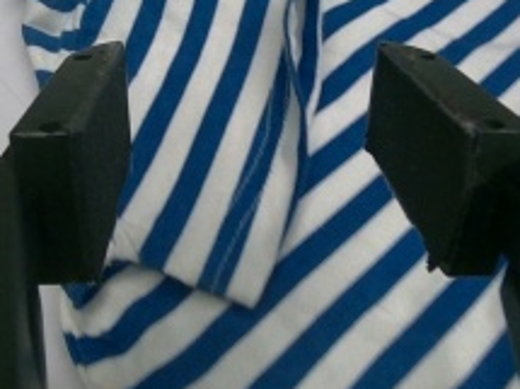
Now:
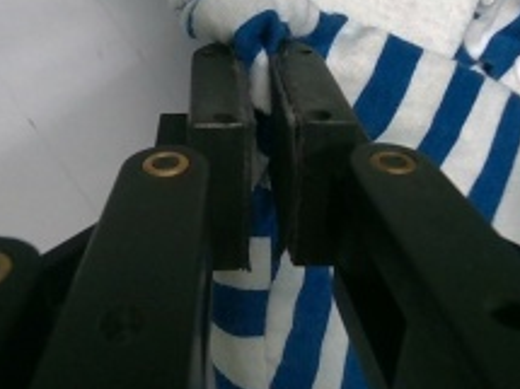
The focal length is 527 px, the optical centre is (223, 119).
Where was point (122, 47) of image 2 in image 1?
out of view
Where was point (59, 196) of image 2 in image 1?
out of view
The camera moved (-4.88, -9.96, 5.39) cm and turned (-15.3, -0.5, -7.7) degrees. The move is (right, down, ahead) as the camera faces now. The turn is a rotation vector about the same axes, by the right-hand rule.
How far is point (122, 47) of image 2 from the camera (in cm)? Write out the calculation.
In image 1: out of view, so can't triangulate
Depth by eye ≈ 12.0 cm
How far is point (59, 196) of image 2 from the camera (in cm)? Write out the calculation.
In image 1: out of view, so can't triangulate
Depth by eye ≈ 11.1 cm
